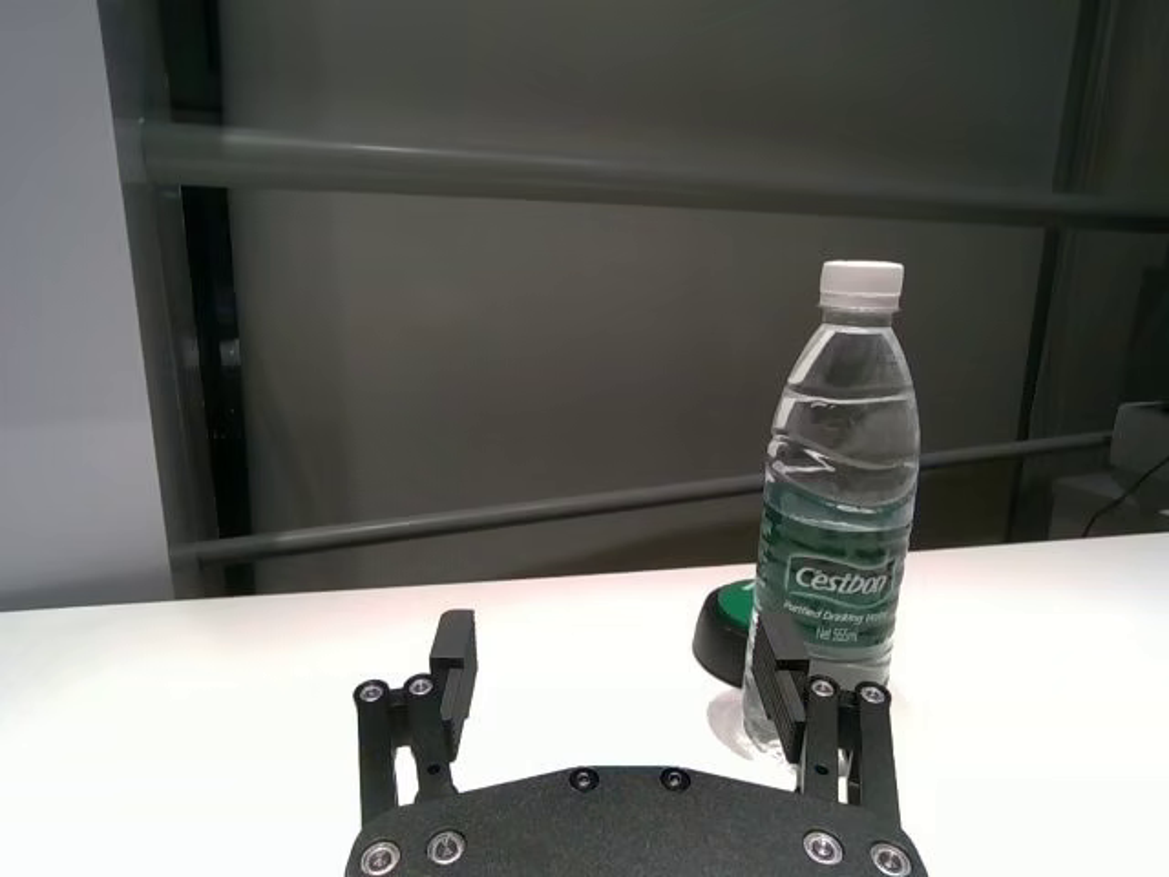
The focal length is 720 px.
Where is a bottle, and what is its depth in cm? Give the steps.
Position in the image: (842, 448)
Edges: (766, 464), (916, 481)
Apparent size = sqrt((916 - 766)^2 + (481 - 464)^2) = 151 px
Real size: about 6.1 cm
Distance from the camera = focal length * real size / apparent size = 720 * 6.1 / 151 = 29.1 cm
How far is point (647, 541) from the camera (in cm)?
108.6
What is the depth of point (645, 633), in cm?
44.6
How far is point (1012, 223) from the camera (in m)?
0.95
